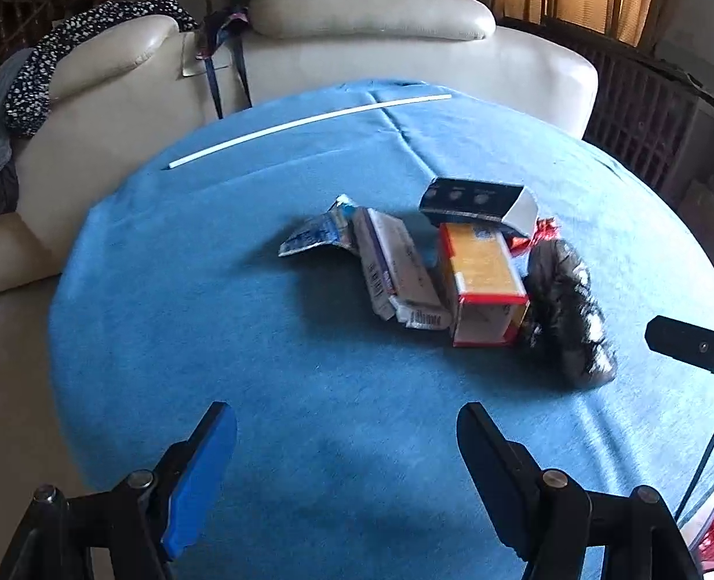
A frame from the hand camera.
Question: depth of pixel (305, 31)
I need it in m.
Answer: 0.567 m

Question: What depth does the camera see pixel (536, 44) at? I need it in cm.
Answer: 64.2 cm

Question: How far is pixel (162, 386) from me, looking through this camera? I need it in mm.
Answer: 208 mm

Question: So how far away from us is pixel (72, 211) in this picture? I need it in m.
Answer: 0.743 m

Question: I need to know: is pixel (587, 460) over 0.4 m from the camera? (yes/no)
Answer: no

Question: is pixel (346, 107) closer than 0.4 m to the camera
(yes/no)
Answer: no

